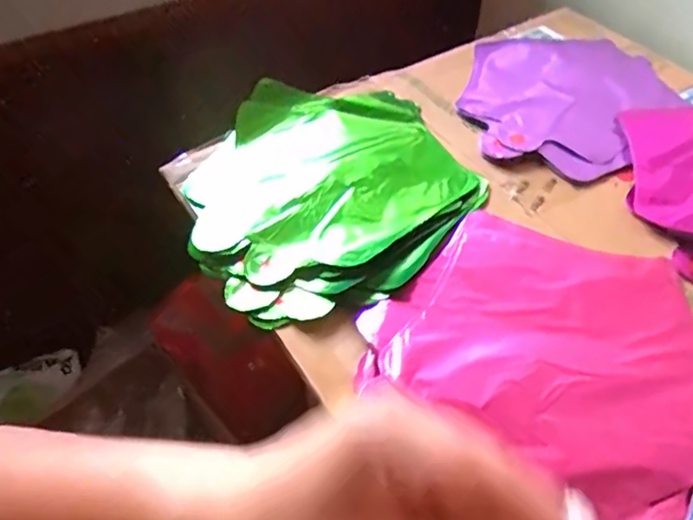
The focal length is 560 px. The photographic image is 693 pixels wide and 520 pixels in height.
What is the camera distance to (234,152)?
55.5 cm

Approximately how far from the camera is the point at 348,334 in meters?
0.420

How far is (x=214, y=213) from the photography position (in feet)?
1.646

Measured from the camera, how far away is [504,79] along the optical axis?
2.136 feet

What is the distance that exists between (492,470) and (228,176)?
417 mm

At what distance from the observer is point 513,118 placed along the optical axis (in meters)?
0.587

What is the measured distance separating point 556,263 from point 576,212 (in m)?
0.076

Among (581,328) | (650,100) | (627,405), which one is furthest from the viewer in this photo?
(650,100)

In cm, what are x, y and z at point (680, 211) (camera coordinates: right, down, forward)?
(29.9, -4.4, 49.8)

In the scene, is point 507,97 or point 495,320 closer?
point 495,320

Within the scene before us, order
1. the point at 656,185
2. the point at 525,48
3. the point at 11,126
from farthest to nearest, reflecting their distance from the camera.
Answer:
1. the point at 525,48
2. the point at 656,185
3. the point at 11,126

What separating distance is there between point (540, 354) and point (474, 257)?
9.8 cm

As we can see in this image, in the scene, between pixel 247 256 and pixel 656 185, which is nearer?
pixel 247 256

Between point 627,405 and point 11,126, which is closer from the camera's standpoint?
point 11,126

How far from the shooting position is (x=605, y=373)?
0.391 m

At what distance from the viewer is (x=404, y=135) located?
1.852 feet

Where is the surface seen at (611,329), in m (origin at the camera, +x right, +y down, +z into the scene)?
(0.197, 0.052, 0.414)

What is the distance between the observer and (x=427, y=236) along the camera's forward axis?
1.552 ft

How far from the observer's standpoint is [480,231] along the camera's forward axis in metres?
0.479

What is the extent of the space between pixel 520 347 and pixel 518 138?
247 millimetres

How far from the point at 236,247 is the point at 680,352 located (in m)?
0.351

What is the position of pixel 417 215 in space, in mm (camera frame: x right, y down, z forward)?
(63, -39, 489)

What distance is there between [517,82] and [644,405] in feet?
1.322
